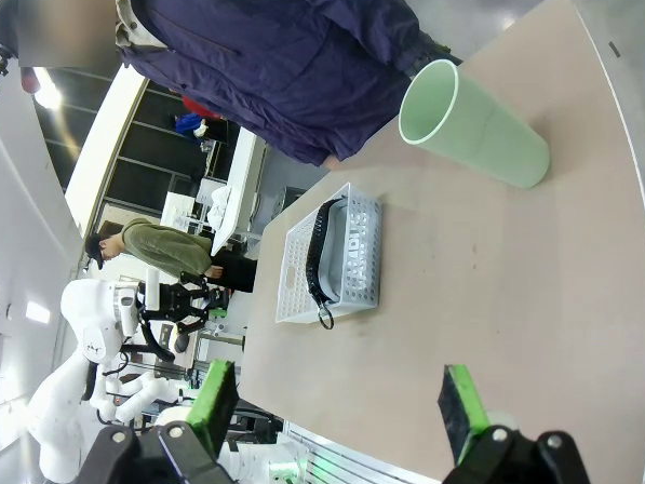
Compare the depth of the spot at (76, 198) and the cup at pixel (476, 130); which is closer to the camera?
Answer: cup at pixel (476, 130)
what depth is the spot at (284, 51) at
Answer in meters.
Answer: 0.608
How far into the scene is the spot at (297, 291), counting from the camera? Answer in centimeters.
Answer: 78.3
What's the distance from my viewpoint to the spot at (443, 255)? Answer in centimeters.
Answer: 49.5
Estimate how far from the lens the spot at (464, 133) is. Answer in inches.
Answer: 12.4
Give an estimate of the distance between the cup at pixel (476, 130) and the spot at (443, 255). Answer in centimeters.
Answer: 21.4
